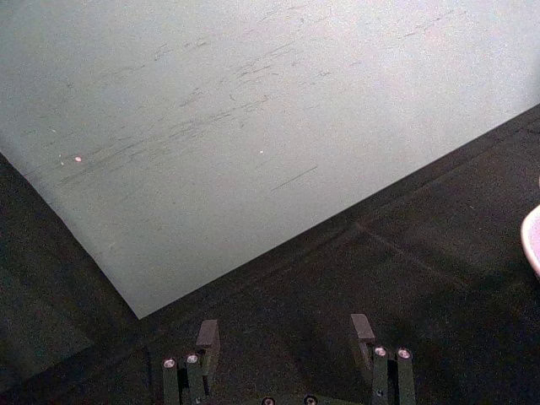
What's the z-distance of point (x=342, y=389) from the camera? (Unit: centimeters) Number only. 25.1
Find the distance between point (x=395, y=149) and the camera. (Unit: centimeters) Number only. 83.7
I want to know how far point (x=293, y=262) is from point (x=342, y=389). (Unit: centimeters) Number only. 16.9
